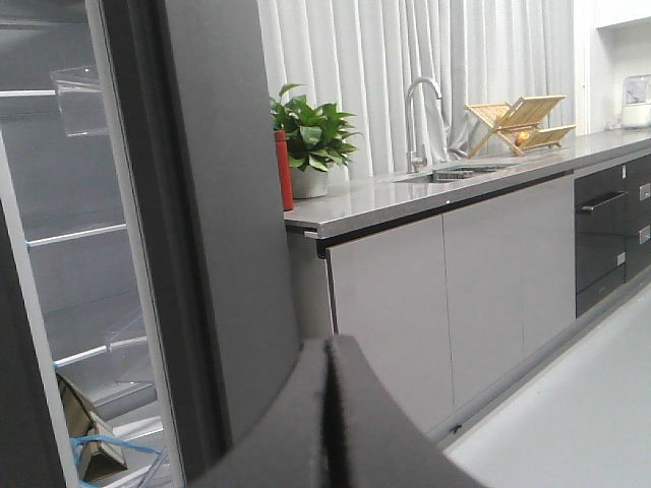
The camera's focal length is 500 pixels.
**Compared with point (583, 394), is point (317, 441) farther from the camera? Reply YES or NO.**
NO.

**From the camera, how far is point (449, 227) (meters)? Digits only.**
1.62

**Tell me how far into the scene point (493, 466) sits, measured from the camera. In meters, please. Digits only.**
1.53

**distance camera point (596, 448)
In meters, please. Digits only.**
1.57

